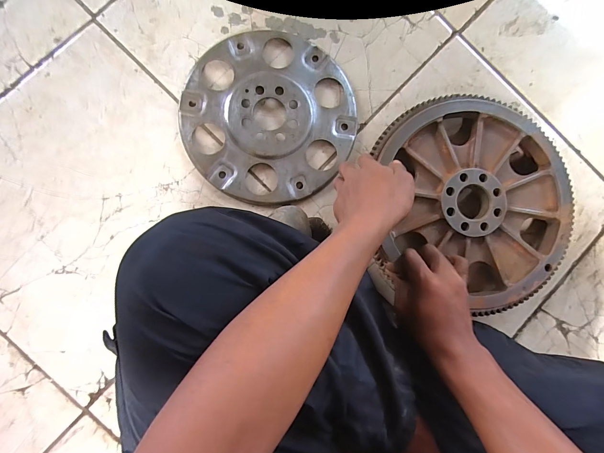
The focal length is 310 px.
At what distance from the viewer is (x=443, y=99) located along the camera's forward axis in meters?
0.459

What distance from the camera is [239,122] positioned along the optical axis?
45.8cm

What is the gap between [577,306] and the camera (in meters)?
0.506

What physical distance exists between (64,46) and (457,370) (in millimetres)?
666

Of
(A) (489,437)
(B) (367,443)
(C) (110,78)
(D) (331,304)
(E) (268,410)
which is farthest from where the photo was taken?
(C) (110,78)

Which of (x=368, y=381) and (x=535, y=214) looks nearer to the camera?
(x=368, y=381)

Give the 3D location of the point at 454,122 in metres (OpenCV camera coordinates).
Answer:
(0.248, -0.169, 0.505)

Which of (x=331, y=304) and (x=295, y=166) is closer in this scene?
(x=331, y=304)

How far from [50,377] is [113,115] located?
38.4 cm

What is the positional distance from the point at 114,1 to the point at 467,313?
0.650m

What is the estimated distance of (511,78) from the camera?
0.514 meters

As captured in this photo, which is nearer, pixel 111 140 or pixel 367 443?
pixel 367 443

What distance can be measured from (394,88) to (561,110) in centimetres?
29.3

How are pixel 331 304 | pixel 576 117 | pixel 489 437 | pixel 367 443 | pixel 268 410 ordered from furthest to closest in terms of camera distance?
pixel 576 117
pixel 367 443
pixel 489 437
pixel 331 304
pixel 268 410

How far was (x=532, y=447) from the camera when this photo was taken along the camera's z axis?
0.275 metres

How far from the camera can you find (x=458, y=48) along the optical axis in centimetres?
50.5

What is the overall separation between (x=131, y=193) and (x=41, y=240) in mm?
139

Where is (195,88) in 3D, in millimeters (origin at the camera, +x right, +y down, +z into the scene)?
(-157, -204, 457)

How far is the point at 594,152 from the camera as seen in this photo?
1.742 ft

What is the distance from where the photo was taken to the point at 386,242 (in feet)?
1.449

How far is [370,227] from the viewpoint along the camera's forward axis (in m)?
0.294

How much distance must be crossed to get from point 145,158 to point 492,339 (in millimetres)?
553

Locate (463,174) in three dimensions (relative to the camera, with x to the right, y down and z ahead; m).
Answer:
(0.234, -0.075, 0.449)
